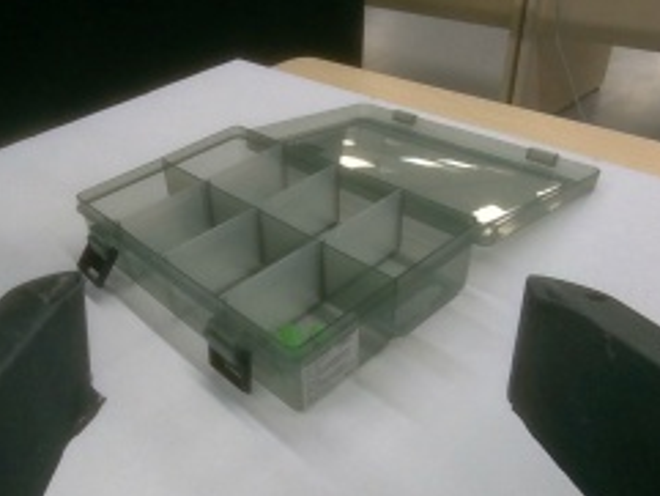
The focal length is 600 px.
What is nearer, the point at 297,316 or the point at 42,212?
the point at 297,316

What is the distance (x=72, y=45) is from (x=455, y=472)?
29.25 inches

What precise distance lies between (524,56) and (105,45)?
1.298 m

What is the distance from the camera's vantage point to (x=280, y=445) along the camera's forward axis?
24.7 centimetres

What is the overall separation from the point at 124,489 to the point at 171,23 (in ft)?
2.584

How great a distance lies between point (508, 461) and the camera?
0.797 feet

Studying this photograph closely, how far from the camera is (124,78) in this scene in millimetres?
836

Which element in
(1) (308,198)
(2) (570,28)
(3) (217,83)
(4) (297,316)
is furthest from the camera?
(2) (570,28)

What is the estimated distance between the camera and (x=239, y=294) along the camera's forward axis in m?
0.269

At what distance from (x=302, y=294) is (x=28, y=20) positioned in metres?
0.622

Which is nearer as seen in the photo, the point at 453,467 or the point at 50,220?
the point at 453,467

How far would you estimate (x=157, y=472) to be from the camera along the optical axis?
235 millimetres

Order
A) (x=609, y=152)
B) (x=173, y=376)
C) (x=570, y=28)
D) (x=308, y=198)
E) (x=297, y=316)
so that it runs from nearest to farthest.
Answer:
(x=173, y=376), (x=297, y=316), (x=308, y=198), (x=609, y=152), (x=570, y=28)

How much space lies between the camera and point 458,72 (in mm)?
2250

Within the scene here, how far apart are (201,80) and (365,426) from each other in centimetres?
46.3

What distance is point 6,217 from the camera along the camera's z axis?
1.330 ft

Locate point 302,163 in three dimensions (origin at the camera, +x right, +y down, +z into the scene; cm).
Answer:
(-1.9, -5.5, 39.1)

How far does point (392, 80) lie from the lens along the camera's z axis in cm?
62.9

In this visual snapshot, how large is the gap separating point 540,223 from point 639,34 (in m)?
1.320

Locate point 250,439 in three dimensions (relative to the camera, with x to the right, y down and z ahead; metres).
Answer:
(-0.034, 0.082, 0.249)

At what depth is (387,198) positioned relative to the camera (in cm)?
32.7

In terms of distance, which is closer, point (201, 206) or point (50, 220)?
point (201, 206)

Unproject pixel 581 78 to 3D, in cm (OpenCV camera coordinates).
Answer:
(79.9, -54.6, 206.6)
